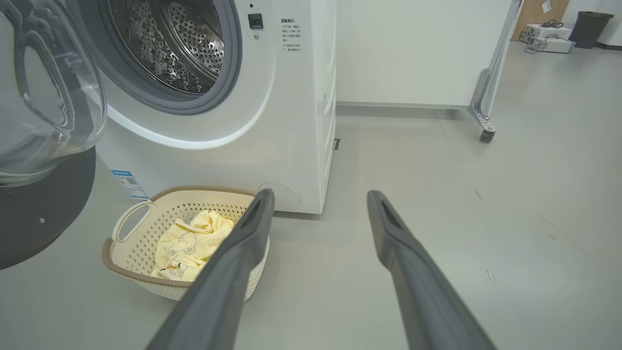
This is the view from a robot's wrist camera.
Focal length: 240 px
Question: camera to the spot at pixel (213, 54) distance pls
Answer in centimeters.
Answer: 67.3

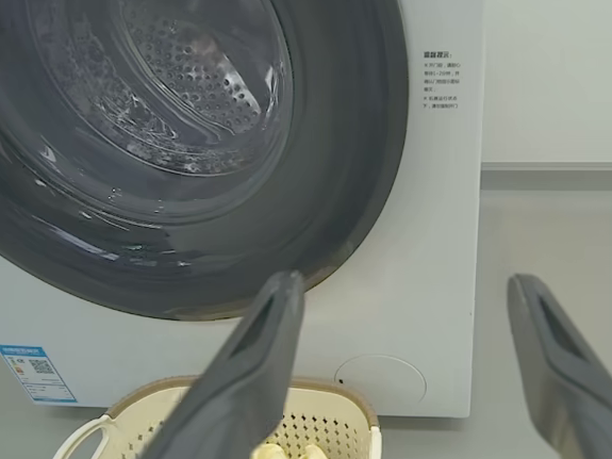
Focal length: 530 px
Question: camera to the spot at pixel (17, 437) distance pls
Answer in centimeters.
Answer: 71.6

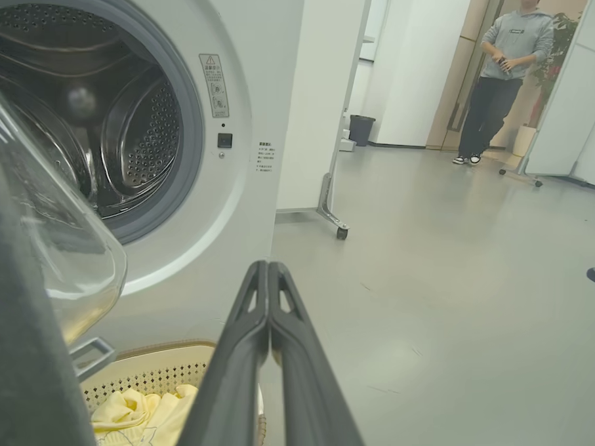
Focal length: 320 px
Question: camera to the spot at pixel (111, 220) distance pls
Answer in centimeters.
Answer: 43.4

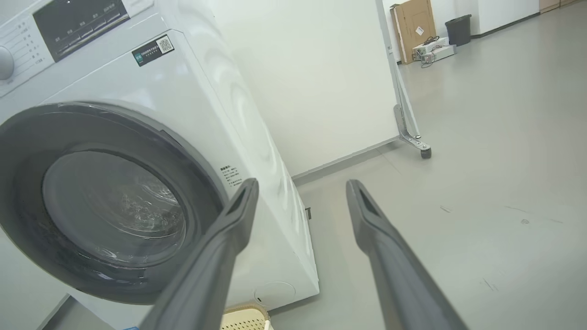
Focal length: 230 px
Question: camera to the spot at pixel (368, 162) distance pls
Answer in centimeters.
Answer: 112.4

